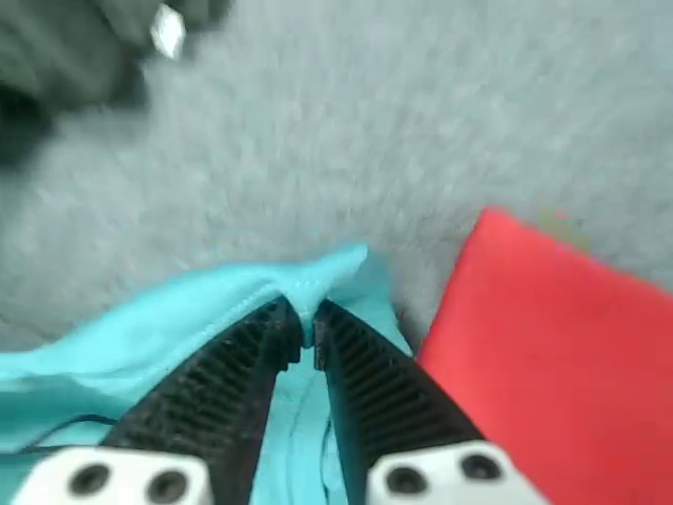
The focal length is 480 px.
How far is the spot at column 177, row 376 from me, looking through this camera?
9.8 centimetres
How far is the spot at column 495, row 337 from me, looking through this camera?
20.7 centimetres
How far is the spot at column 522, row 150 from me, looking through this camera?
23.8 centimetres
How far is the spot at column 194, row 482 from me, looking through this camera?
7.1 centimetres
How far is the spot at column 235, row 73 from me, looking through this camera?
23.7 centimetres
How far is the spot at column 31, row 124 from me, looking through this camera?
23.4 centimetres
